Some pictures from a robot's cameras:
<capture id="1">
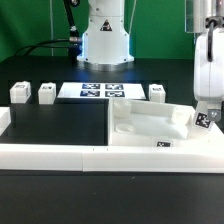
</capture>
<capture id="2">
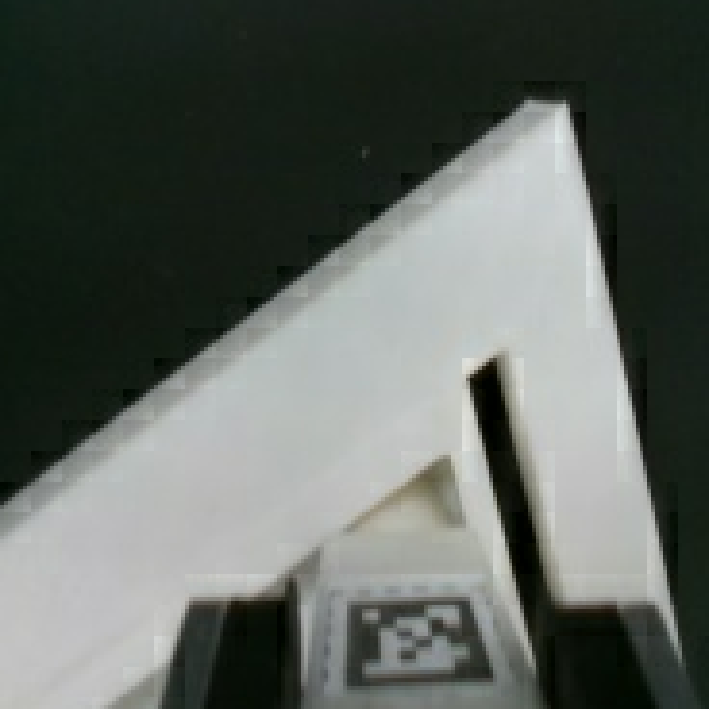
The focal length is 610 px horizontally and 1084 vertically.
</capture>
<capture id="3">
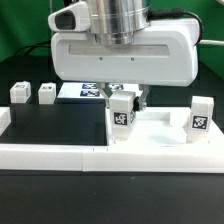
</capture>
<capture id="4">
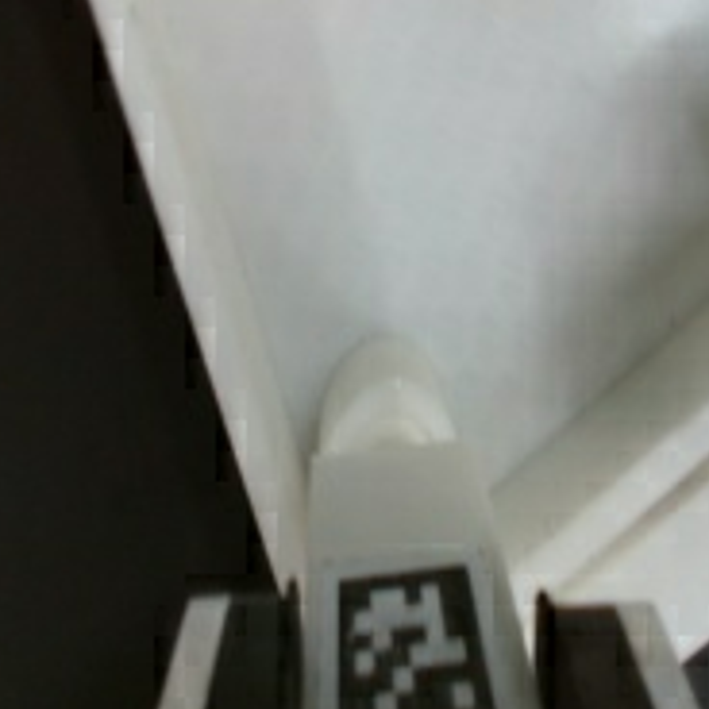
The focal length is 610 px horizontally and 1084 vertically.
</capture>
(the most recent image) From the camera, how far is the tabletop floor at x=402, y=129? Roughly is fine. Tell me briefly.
It's roughly 15 cm from the lens.

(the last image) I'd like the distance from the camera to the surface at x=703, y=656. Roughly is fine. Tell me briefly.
It's 17 cm away.

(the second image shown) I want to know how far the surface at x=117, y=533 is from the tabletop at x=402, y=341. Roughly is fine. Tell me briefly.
6 cm

